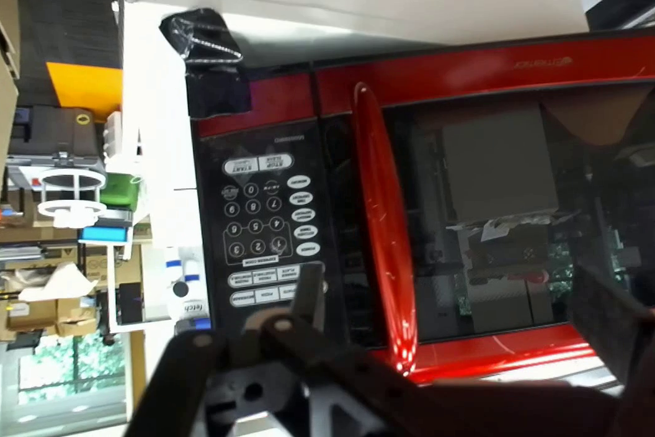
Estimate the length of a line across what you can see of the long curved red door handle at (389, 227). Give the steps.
True span ≈ 2.7 cm
Edge pixels: (368, 231), (406, 225)
Span in the image = √((406 - 368)² + (231 - 225)²) = 38 px
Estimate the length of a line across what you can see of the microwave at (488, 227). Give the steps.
True span ≈ 24.7 cm
Edge pixels: (470, 46), (503, 370)
Span in the image = √((503 - 470)² + (370 - 46)²) = 326 px
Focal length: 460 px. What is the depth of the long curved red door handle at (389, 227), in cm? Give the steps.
Depth = focal length · true span / span in the image = 460 · 2.7 / 38 = 32.7 cm
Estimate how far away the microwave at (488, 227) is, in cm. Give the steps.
Depth = focal length · true span / span in the image = 460 · 24.7 / 326 = 34.9 cm
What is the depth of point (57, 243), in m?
2.695
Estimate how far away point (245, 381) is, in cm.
11.3
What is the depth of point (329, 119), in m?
0.347
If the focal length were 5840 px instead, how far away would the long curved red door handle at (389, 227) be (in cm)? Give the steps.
Depth = focal length · true span / span in the image = 5840 · 2.7 / 38 = 414.9 cm
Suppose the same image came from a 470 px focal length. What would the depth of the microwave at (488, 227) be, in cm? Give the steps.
Depth = focal length · true span / span in the image = 470 · 24.7 / 326 = 35.6 cm
